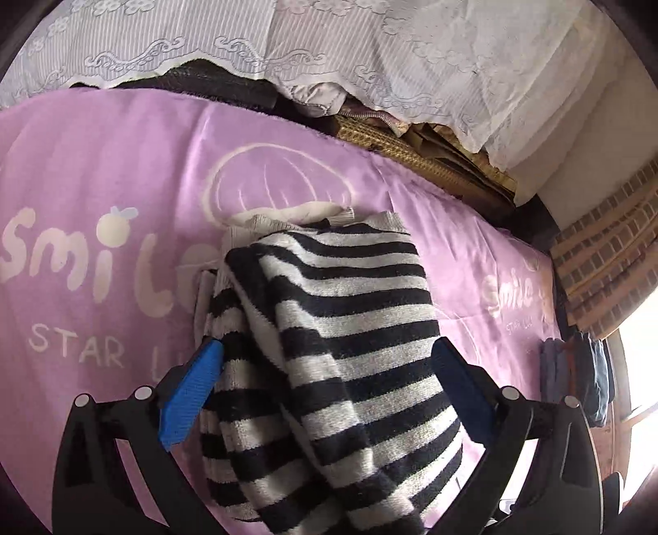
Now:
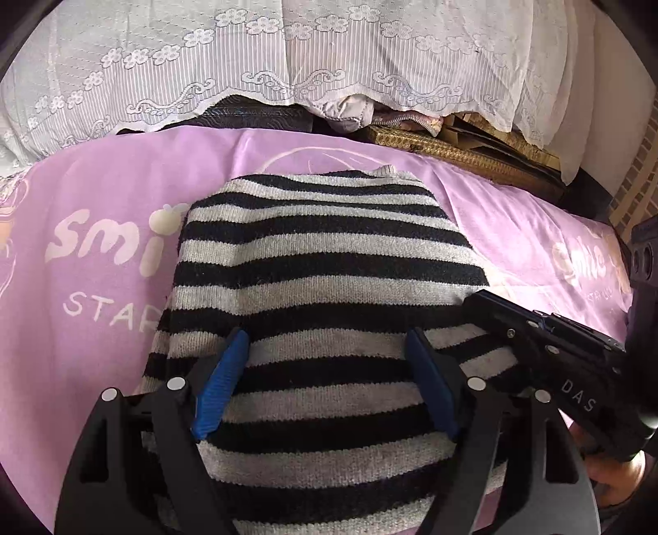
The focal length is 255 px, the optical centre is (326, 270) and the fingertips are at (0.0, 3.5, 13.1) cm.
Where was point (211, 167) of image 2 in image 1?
[164, 156]
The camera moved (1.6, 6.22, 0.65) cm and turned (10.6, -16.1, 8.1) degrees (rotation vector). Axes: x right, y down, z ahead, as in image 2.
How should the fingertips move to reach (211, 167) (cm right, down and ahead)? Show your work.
Match in image 1: (164, 156)
Lens distortion: significant, but it mostly cancels in the depth
Corrected for the turn = (164, 156) rotated by (-10.6, 16.1, -8.1) degrees = (248, 234)
Shift in y = 234 - 167 = 67 px
Pixels from centre = 234 - 270 = -36 px
Depth = (focal length × move down - pixels from centre × move ahead) / shift = (255 × 6.22 - (-36) × 0.65) / 67 = (1586.1 - (-23.4)) / 67 = 1609.5 / 67 = 24.0 cm
Right of the camera ≈ -12.5 cm
Down from the camera ≈ -11.2 cm
From the fingertips = (right, down, depth) - fingertips = (-12.5, -11.2, 24.0) - (0.0, 3.5, 13.1) = (-12.5, -14.7, 10.9) cm
Would the fingertips close on that exact spot? no
